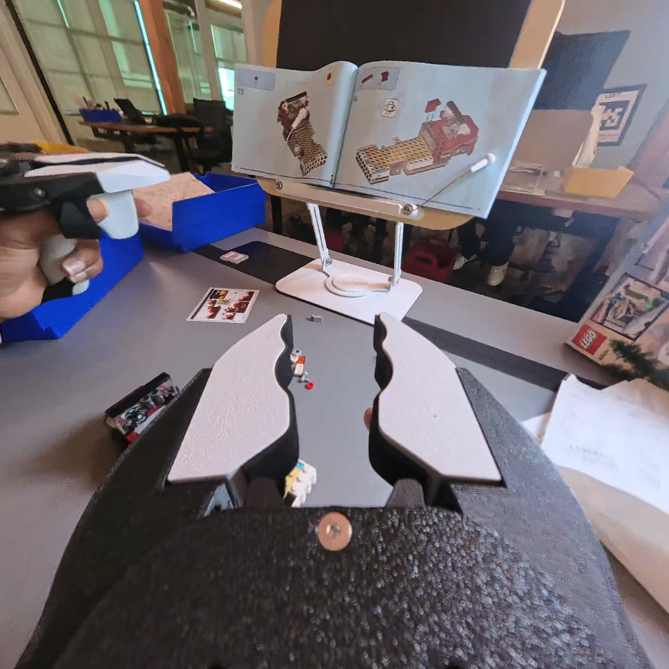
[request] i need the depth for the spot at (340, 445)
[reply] 0.26 m
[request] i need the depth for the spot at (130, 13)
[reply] 4.72 m
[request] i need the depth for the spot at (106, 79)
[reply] 4.82 m
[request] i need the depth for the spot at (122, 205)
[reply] 0.24 m
